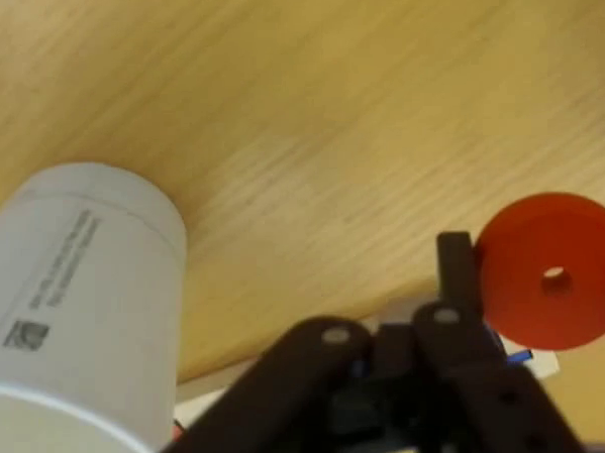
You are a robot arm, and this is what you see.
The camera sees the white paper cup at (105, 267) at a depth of 209 mm.
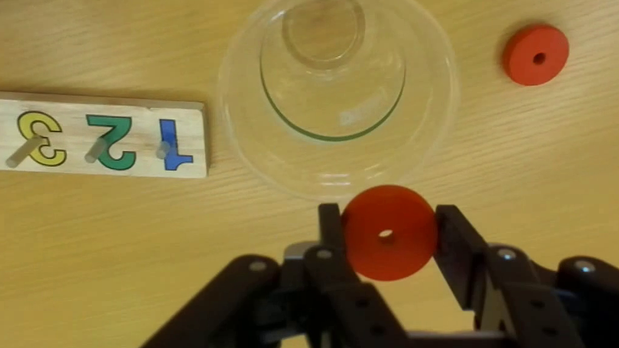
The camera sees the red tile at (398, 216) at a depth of 161 mm.
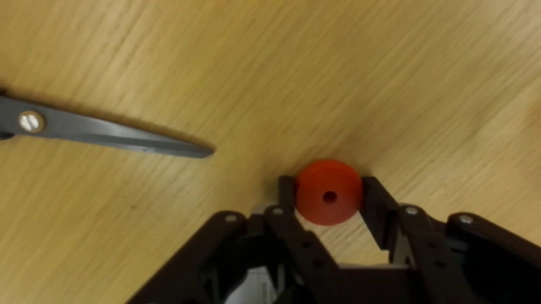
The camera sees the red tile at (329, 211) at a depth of 164 mm.
